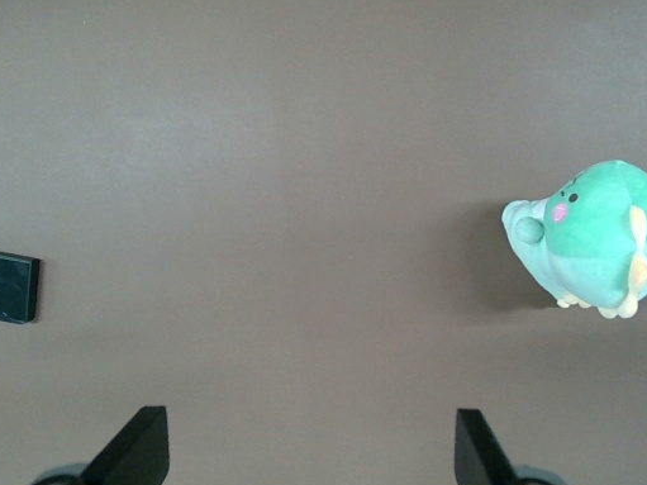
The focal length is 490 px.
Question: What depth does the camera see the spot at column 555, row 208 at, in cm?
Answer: 41.8 cm

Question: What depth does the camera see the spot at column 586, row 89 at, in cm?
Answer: 52.9 cm

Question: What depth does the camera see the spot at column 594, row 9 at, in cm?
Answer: 51.9 cm

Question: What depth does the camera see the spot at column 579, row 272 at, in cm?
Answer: 40.4 cm

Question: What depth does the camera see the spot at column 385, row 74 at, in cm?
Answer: 55.4 cm

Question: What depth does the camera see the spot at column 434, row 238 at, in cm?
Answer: 56.8 cm

